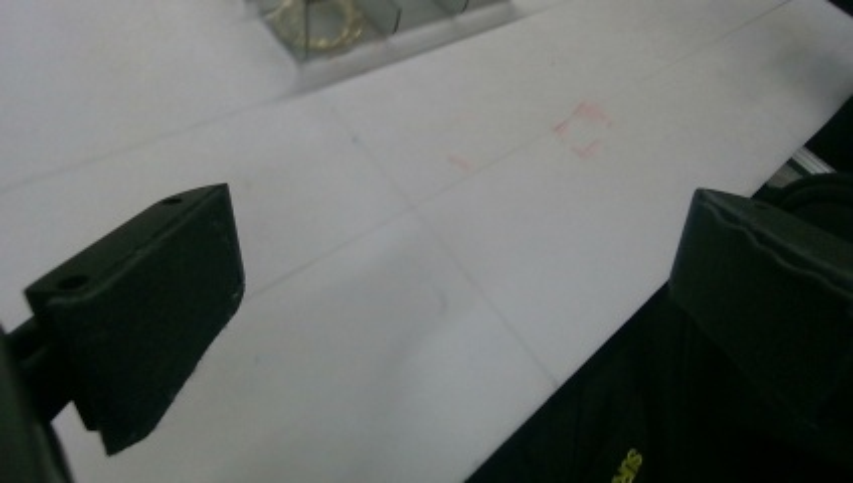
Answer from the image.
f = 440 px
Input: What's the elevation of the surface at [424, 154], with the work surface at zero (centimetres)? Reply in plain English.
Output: Its height is 0.0 cm.
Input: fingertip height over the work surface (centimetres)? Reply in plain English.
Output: The drop is 9.1 cm.
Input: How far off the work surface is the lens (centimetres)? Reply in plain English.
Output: It's 17.8 cm up.
